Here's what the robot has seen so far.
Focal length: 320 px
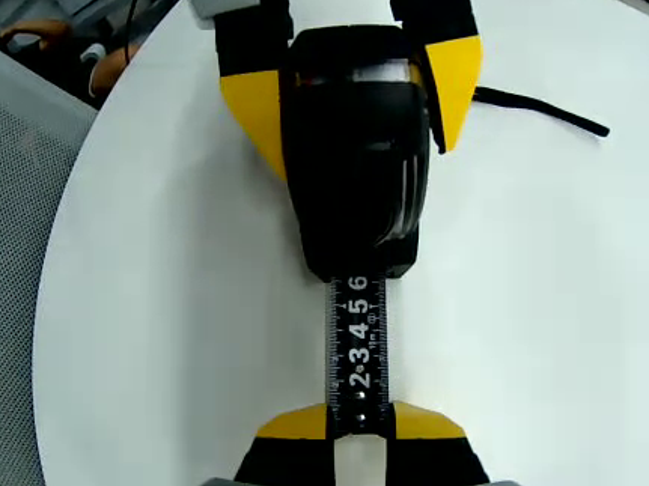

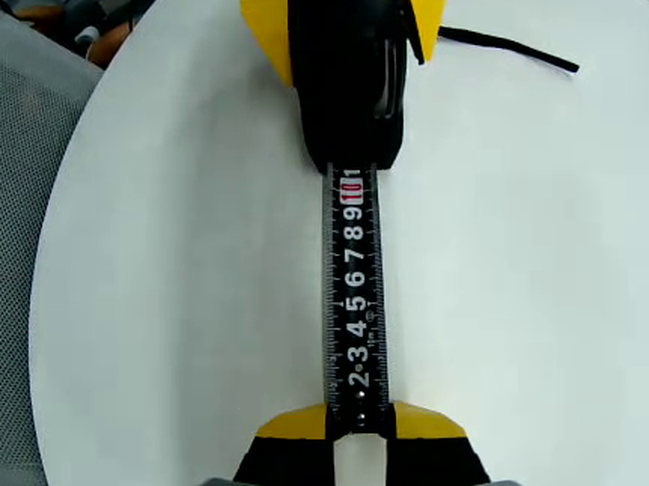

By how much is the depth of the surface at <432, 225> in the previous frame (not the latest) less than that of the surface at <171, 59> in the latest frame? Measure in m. 0.079 m
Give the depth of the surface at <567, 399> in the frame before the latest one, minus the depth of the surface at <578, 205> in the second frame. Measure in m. -0.030 m
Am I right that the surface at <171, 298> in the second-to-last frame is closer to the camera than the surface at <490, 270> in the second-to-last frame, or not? nope
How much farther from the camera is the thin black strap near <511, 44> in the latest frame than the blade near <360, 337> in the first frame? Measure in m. 0.052 m
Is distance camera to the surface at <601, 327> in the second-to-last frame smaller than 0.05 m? nope
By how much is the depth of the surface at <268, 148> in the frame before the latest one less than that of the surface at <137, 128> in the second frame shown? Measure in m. 0.087 m
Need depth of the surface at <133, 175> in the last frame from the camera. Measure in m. 0.186 m
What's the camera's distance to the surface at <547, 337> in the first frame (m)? 0.116 m
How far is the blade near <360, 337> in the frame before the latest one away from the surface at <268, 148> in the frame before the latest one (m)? 0.079 m
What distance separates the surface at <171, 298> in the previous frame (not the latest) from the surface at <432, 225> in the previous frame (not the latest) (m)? 0.141 m
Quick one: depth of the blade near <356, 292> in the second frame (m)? 0.123 m
